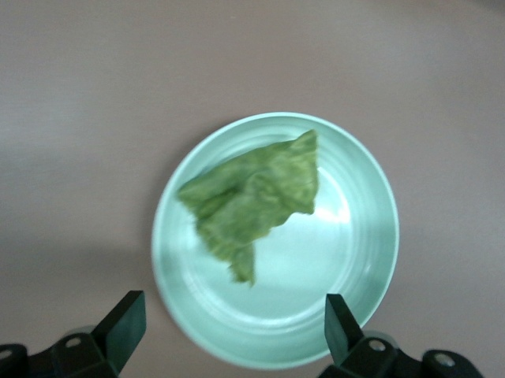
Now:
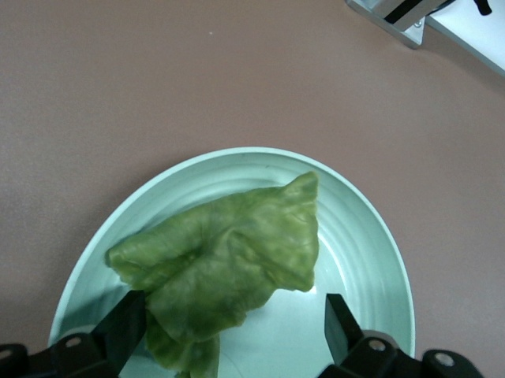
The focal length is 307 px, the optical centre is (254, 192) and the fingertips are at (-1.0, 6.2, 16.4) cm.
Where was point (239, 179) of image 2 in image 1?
[261, 136]
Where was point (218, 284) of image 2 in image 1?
[249, 210]
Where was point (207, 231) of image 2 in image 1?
[238, 176]
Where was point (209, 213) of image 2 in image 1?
[240, 164]
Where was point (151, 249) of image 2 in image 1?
[203, 189]
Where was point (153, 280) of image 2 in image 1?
[208, 209]
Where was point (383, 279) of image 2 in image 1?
[377, 205]
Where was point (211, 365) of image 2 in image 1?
[250, 260]
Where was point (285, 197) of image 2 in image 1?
[292, 150]
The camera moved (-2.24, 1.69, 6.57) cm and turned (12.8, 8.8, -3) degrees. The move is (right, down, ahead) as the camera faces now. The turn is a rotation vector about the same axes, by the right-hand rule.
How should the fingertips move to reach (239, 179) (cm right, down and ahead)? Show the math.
Match in image 1: (261, 136)
Lens distortion: small
Without the rotation = (261, 136) rotated by (-12.8, -8.8, 3) degrees = (215, 204)
Shift in y = 204 − 179 = 25 px
Pixels from centre = 204 − 192 = 12 px
Depth = (focal length × move down − pixels from centre × move ahead) ÷ shift = (307 × 1.69 − 12 × 6.57) ÷ 25 = (518.83 − 78.84) ÷ 25 = 439.99 ÷ 25 = 17.6 cm
Right of the camera = (x − centre x) × depth ÷ focal length = (239 − 254) × 17.6 ÷ 307 = -0.9 cm
Down from the camera = (y − centre y) × depth ÷ focal length = (179 − 192) × 17.6 ÷ 307 = -0.7 cm
Offset = (right, down, depth) − fingertips = (-0.9, -0.7, 17.6) − (-1.0, 6.2, 16.4) = (0.1, -6.9, 1.2) cm
Between the fingers? no
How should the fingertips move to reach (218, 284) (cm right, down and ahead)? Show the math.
Match in image 1: (249, 210)
Lens distortion: small
Without the rotation = (249, 210) rotated by (-12.8, -8.8, 3) degrees = (197, 280)
Shift in x = 197 − 218 = -21 px
Pixels from centre = 197 − 254 = -57 px
Depth = (focal length × move right − pixels from centre × move ahead) ÷ shift = (307 × (-2.24) − (-57) × 6.57) ÷ (-21) = (-687.68 − (-374.49)) ÷ (-21) = -313.19 ÷ (-21) = 14.9 cm
Right of the camera = (x − centre x) × depth ÷ focal length = (218 − 254) × 14.9 ÷ 307 = -1.7 cm
Down from the camera = (y − centre y) × depth ÷ focal length = (284 − 192) × 14.9 ÷ 307 = 4.5 cm
Offset = (right, down, depth) − fingertips = (-1.7, 4.5, 14.9) − (-1.0, 6.2, 16.4) = (-0.7, -1.7, -1.5) cm
Between the fingers? no
